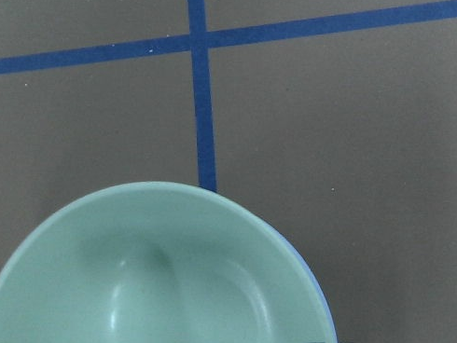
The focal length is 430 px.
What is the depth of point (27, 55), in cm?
25.7
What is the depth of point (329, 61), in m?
0.24
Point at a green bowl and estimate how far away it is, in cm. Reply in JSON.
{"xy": [145, 270], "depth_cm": 20.2}
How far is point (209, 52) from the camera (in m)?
0.24
